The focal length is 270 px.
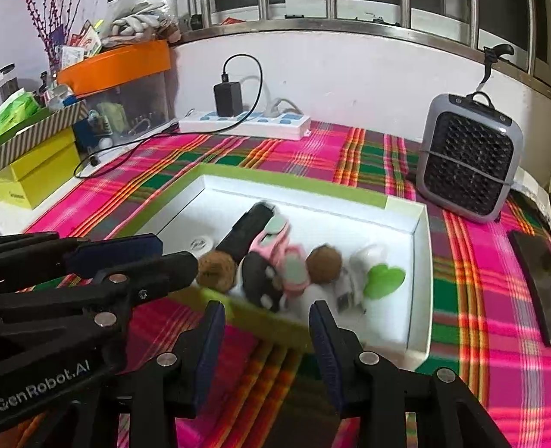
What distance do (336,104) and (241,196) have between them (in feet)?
1.040

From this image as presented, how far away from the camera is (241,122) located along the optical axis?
0.437 metres

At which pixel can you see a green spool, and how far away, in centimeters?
[385,280], 16.4 centimeters

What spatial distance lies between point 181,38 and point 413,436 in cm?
73.8

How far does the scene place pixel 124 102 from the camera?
0.445 meters

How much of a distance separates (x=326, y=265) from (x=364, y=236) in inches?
2.82

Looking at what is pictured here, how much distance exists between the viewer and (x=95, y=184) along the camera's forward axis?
1.127 ft

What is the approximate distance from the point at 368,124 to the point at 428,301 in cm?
41.7

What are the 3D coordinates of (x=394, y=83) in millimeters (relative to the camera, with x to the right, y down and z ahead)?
(219, -260, 403)

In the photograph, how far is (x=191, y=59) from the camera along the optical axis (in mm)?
503

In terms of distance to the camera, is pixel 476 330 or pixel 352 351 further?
pixel 476 330

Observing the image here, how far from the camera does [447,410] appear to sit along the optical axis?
47 millimetres

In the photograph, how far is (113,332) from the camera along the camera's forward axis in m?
0.058

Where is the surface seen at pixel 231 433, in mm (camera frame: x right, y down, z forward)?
(-23, 115, 111)

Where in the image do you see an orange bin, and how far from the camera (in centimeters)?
[116,65], 36.8 centimeters

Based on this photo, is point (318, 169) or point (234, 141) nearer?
point (318, 169)

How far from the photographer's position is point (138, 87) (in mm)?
459

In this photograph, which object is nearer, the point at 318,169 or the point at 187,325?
the point at 187,325

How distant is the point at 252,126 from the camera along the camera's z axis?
432 millimetres
